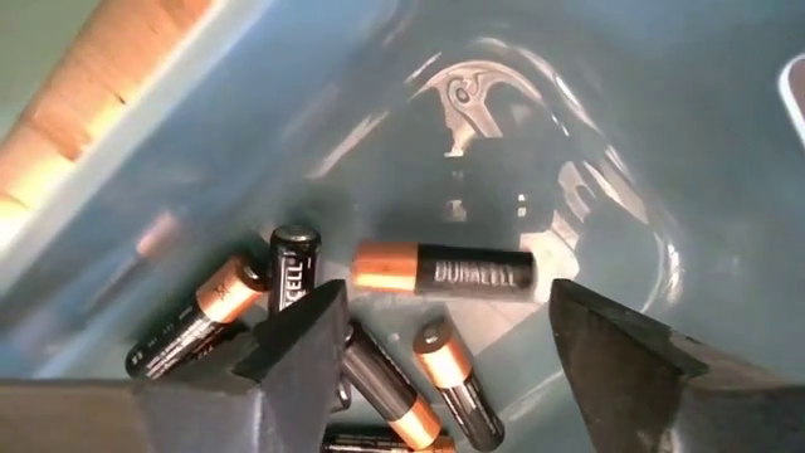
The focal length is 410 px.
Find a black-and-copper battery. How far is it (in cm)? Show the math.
Position in the image: (440, 350)
Edge pixels: (442, 397), (475, 378)
Size in pixels = √((475 - 442)² + (397 - 378)²) = 38 px
Actual size ≈ 1.2 cm
Distance from the camera = focal length × actual size / size in pixels = 410 × 1.2 / 38 = 12.9 cm
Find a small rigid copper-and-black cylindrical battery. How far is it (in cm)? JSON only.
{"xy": [294, 243], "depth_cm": 10.8}
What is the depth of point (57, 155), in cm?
10.8
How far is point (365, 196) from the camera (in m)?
0.116
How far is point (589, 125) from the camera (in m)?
0.113
